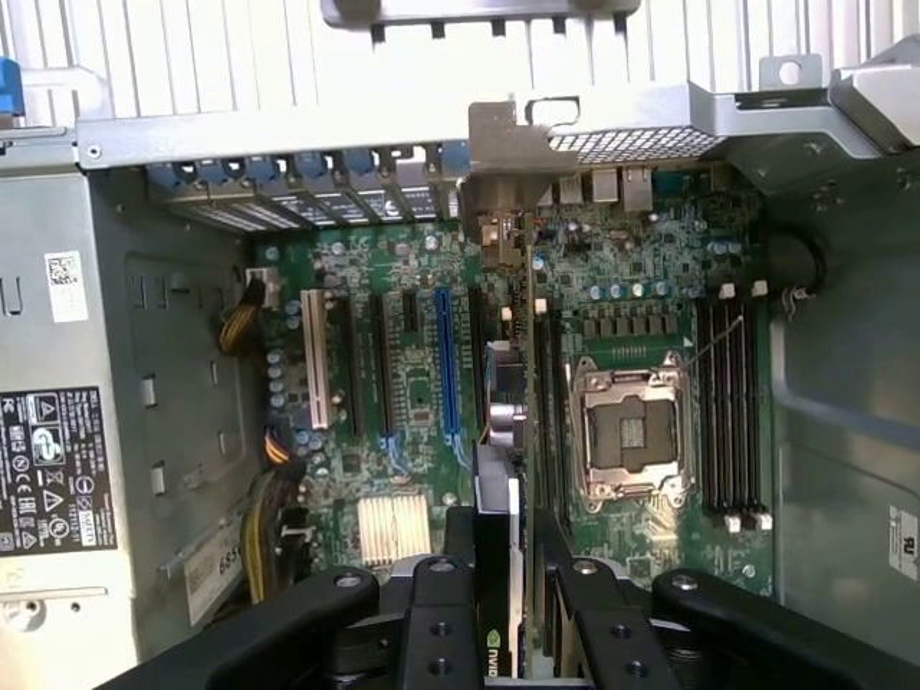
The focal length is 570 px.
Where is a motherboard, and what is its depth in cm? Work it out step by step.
Location: (391, 319)
Endpoints: (266, 408), (768, 378)
Size in pixels = sqrt((768 - 266)^2 + (408 - 378)^2) = 503 px
True size: about 32.2 cm
Depth = focal length * true size / size in pixels = 570 * 32.2 / 503 = 36.5 cm
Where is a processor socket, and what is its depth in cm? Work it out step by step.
Location: (630, 413)
Endpoints: (628, 370), (635, 497)
Size in pixels = sqrt((635 - 628)^2 + (497 - 370)^2) = 127 px
True size: about 8.2 cm
Depth = focal length * true size / size in pixels = 570 * 8.2 / 127 = 36.8 cm
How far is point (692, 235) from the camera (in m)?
0.354
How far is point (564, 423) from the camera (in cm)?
36.2
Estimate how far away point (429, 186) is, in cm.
25.6
